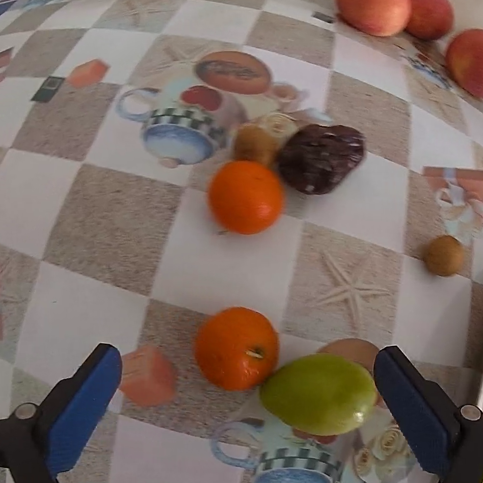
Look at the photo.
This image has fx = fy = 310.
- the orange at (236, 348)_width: 4 centimeters
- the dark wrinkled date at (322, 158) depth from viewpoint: 14 centimeters
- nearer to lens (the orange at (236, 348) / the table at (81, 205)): the orange
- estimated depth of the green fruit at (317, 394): 11 centimeters
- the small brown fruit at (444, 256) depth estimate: 15 centimeters
